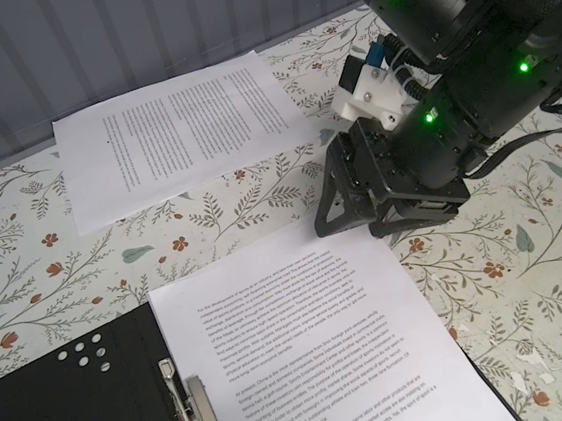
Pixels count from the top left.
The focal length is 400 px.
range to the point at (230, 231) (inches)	16.9
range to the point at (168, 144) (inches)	20.7
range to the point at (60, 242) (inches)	17.4
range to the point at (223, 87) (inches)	23.3
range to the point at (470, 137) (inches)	10.5
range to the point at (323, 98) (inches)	21.9
